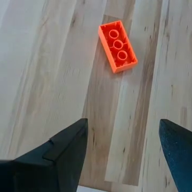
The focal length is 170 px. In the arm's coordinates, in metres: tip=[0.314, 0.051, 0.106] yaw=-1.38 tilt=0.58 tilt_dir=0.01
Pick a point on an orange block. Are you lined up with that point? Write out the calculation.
Orange block: pixel (118, 45)
Where the gripper would land: (108, 132)
Error right in the image ~ 0.012 m
Error up in the image ~ 0.116 m
Image right, in the arm's axes = (cos(yaw), sin(yaw)) = (cos(-1.38), sin(-1.38)) = (0.190, -0.982)
Image up, in the arm's axes = (-sin(yaw), cos(yaw)) = (0.982, 0.190)
Move = error right * image right + error up * image up = 0.012 * (0.190, -0.982) + 0.116 * (0.982, 0.190) = (0.116, 0.010) m
New position = tip + move = (0.314, 0.051) + (0.116, 0.010) = (0.430, 0.061) m
Length of the move = sqrt(0.116**2 + 0.010**2) = 0.116 m
Lined up (within 0.02 m)? 0.116 >= 0.02, so no
